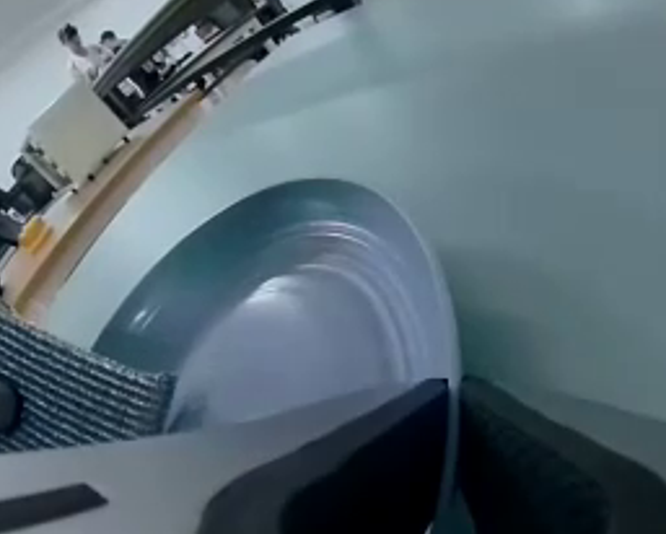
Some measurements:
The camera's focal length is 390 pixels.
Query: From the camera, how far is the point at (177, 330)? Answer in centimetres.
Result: Looking through the camera, the point at (177, 330) is about 25.2 cm away.
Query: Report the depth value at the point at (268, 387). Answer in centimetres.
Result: Measured from the camera, the point at (268, 387) is 18.9 cm away.
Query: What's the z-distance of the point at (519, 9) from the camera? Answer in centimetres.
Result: Looking through the camera, the point at (519, 9) is about 27.3 cm away.
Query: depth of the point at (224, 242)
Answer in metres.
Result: Measured from the camera, the point at (224, 242) is 0.247 m away.
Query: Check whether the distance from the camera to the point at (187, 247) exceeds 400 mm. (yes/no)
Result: no
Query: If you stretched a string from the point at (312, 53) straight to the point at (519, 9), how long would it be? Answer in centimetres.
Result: Measured in 3D, the distance from the point at (312, 53) to the point at (519, 9) is 36.1 cm.
